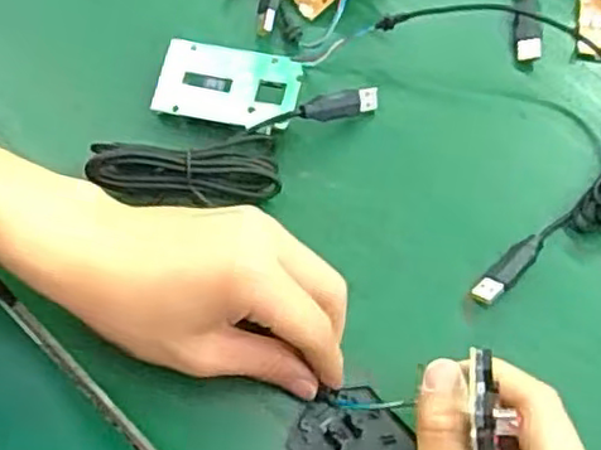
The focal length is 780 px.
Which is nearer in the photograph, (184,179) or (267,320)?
(267,320)

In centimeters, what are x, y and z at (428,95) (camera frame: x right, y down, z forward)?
(7.5, -7.5, 45.6)

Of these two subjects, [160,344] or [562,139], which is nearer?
[160,344]

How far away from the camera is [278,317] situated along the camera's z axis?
1.056ft

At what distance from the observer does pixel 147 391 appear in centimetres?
38.2

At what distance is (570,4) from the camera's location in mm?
481

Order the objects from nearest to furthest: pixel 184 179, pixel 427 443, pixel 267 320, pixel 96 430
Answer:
pixel 427 443, pixel 267 320, pixel 96 430, pixel 184 179

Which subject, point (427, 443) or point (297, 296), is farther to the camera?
point (297, 296)

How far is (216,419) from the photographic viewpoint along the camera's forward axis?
1.232 ft

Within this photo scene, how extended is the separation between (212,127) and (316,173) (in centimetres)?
6.2

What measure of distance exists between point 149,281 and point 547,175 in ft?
0.77

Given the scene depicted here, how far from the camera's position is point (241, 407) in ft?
1.23

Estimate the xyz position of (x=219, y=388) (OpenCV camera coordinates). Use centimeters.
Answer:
(-4.0, 8.1, 38.1)

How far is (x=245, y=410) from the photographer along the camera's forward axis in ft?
1.23

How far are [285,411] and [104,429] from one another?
8.9cm

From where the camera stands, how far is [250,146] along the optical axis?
1.372 ft

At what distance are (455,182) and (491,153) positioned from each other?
1.15 inches

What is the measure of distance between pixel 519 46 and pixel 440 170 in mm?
94

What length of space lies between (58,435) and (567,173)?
30.1 cm

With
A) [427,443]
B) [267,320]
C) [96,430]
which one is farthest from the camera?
[96,430]

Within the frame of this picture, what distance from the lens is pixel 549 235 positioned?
418 mm

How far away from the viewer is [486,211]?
422 mm

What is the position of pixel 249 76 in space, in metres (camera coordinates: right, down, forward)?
(-0.029, -0.082, 0.435)
